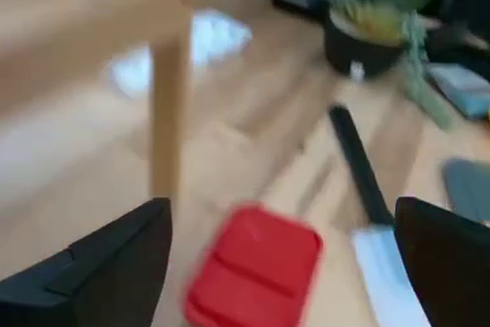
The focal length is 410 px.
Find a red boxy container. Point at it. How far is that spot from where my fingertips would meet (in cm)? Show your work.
Where the fingertips would meet: at (275, 221), depth ~ 11.0 cm
Red boxy container: at (249, 291), depth ~ 16.2 cm
Ahead = object depth - fingertip depth = 16.2 - 11.0 = 5.2 cm
Right of the fingertips ~ -0.5 cm
Down from the fingertips ~ 3.7 cm
Straight-line distance = sqrt(ahead**2 + right**2 + down**2) = sqrt(5.2**2 + (-0.5)**2 + 3.7**2) = 6.4 cm
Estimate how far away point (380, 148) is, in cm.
38.5
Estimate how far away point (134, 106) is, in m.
0.381
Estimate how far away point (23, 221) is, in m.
0.267
